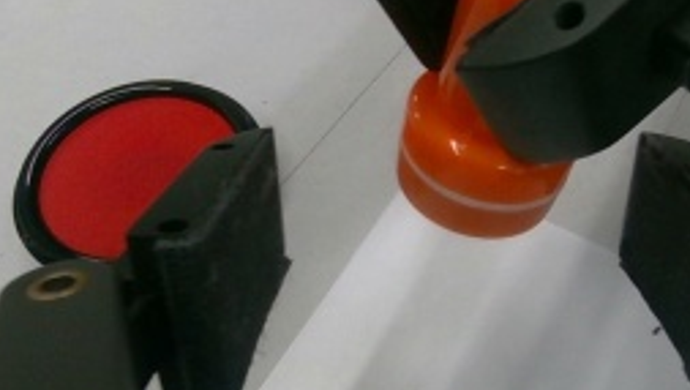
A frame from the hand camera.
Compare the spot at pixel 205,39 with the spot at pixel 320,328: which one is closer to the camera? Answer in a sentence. Looking at the spot at pixel 205,39 and the spot at pixel 320,328, the camera sits closer to the spot at pixel 320,328.
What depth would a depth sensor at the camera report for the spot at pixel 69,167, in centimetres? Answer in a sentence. The spot at pixel 69,167 sits 17.4 cm from the camera.
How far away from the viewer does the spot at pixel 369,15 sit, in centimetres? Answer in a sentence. In this image, the depth of the spot at pixel 369,15 is roughly 22.0 cm.
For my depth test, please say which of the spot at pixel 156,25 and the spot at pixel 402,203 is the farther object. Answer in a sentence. Between the spot at pixel 156,25 and the spot at pixel 402,203, the more distant from the lens is the spot at pixel 156,25.
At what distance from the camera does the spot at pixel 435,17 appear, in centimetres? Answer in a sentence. Along the camera's viewing axis, the spot at pixel 435,17 is 7.9 cm out.
